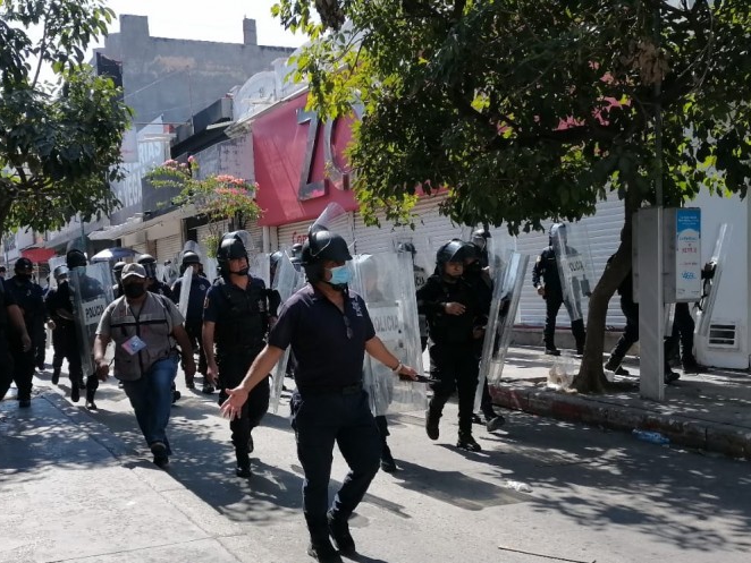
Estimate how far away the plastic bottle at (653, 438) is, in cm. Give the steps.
Opposite edges: (633, 432), (669, 440)
Physical span: about 32.5 cm
Span in pixels = sqrt((669 - 633)^2 + (440 - 432)^2) = 37 px
Focal length: about 920 px
Depth = focal length * physical span / span in pixels = 920 * 32.5 / 37 = 808.1 cm
